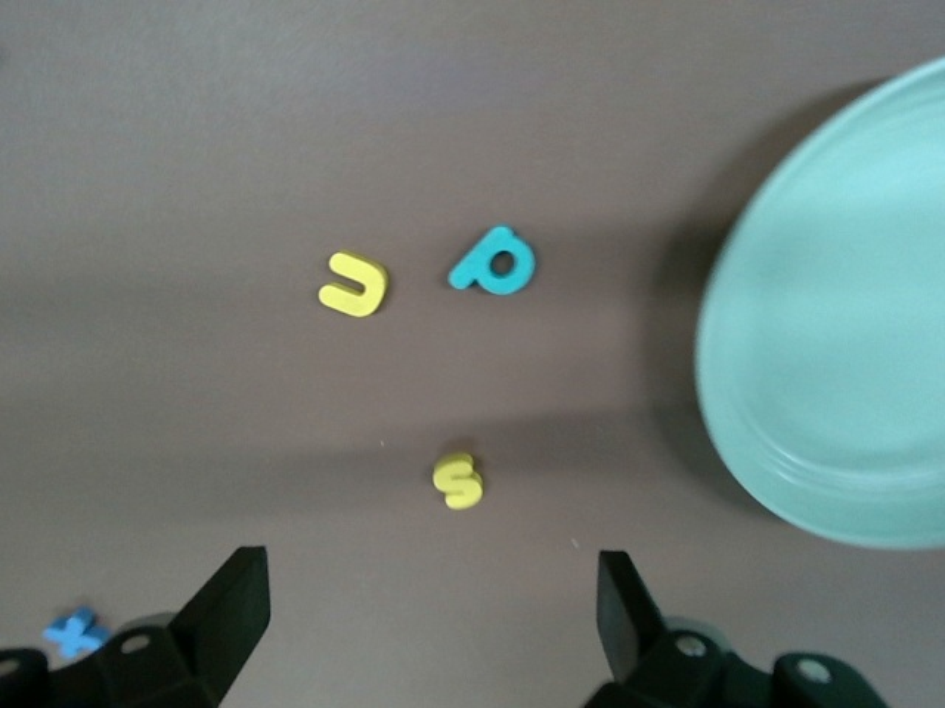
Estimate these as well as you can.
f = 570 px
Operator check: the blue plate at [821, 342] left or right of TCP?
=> right
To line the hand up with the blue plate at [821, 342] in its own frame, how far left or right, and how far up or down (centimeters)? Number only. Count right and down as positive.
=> 15.8, -5.6
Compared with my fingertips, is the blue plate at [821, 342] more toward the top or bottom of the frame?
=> top
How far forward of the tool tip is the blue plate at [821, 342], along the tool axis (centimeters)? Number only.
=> 8.2
